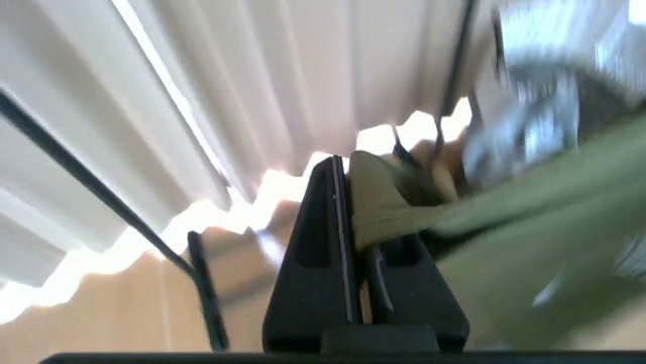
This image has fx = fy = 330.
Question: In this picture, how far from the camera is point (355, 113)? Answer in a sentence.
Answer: Measured from the camera, point (355, 113) is 99.6 centimetres away.

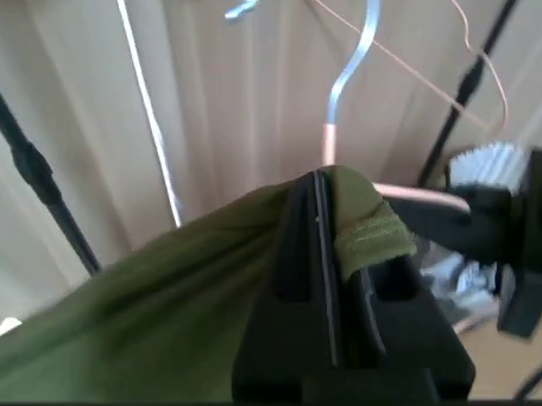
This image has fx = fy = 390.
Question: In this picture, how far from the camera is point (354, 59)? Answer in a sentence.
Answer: Measured from the camera, point (354, 59) is 81.8 centimetres away.

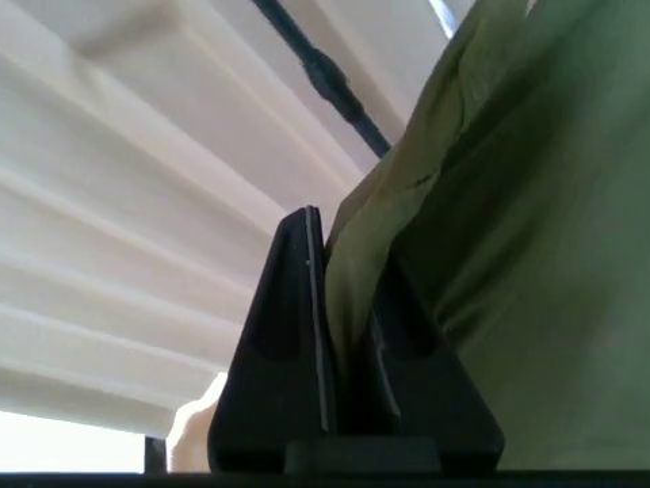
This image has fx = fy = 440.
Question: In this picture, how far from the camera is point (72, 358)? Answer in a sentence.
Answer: Measured from the camera, point (72, 358) is 122.7 centimetres away.

